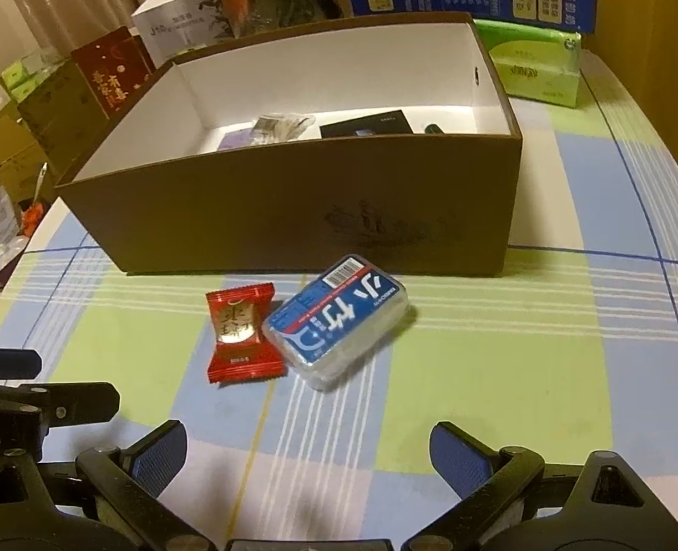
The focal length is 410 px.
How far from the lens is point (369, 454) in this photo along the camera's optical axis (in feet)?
0.734

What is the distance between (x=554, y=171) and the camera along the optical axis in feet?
1.139

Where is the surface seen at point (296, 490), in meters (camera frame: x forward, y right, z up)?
(0.216, -0.024, -0.123)

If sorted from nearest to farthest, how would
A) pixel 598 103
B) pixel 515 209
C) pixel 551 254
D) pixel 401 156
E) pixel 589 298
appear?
pixel 401 156 → pixel 589 298 → pixel 551 254 → pixel 515 209 → pixel 598 103

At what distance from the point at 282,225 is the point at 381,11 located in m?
0.319

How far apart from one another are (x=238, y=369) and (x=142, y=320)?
0.121 m

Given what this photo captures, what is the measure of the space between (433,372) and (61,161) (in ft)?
4.086

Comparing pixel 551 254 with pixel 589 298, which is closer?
pixel 589 298

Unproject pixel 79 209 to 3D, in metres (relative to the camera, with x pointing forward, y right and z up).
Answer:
(0.291, -0.210, 0.061)

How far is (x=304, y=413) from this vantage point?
0.247 metres

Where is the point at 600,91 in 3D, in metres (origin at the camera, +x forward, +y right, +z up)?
(0.433, 0.347, 0.254)

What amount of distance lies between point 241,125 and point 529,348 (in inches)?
16.38

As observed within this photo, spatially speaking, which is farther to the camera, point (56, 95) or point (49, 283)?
point (56, 95)

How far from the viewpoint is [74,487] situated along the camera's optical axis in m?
0.068

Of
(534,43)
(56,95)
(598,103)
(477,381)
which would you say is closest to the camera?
(477,381)

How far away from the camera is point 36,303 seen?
1.222 feet

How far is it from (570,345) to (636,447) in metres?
0.082

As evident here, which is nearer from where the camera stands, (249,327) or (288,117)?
(249,327)

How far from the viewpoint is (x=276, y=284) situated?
32.2cm

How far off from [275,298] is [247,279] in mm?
34

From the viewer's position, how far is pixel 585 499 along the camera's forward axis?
60mm

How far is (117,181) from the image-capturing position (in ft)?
0.859

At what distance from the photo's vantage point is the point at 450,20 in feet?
1.147
